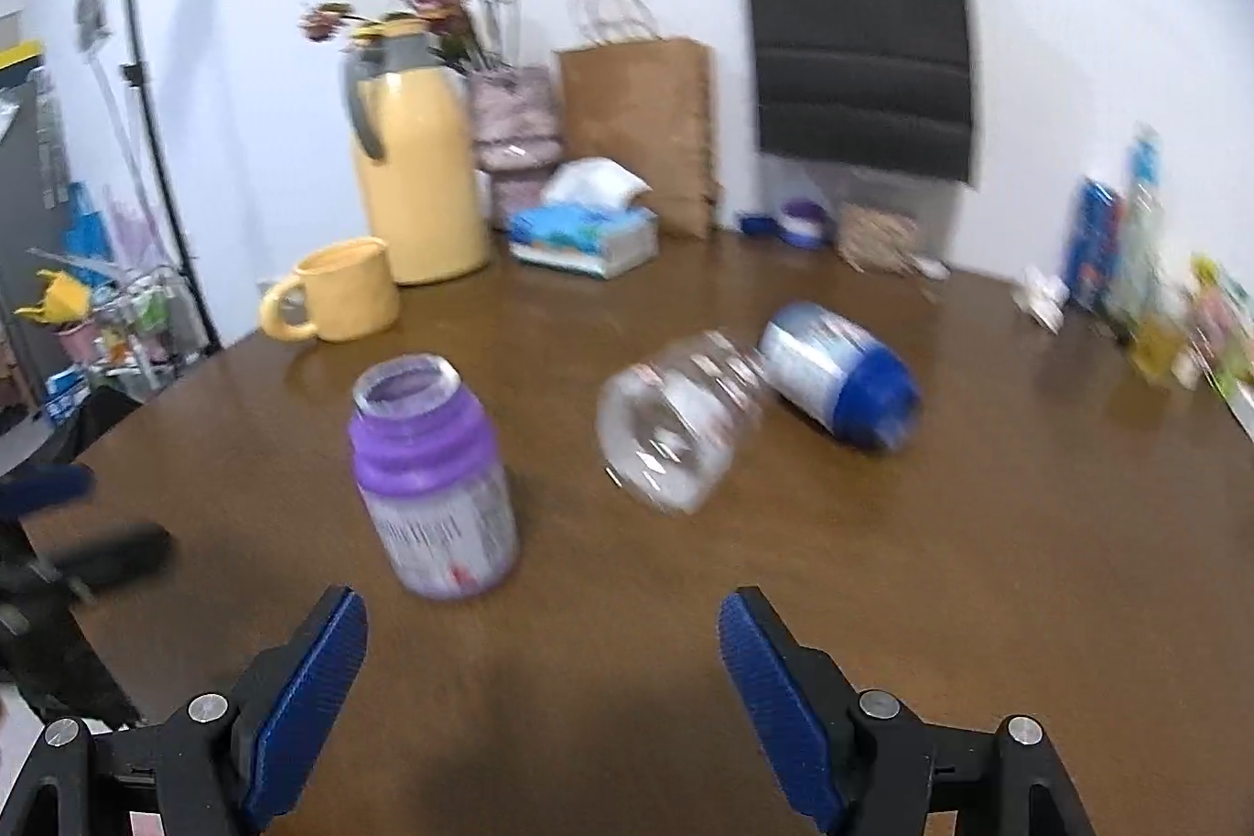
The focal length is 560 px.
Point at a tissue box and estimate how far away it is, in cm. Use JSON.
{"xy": [559, 234], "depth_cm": 57.0}
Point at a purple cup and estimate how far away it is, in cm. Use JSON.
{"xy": [427, 461], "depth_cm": 21.1}
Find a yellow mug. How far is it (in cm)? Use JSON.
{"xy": [351, 297], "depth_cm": 49.3}
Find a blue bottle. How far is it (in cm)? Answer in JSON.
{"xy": [828, 367], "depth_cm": 28.7}
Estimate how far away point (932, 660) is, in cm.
18.6
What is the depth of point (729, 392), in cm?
26.6
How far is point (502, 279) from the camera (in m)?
0.599
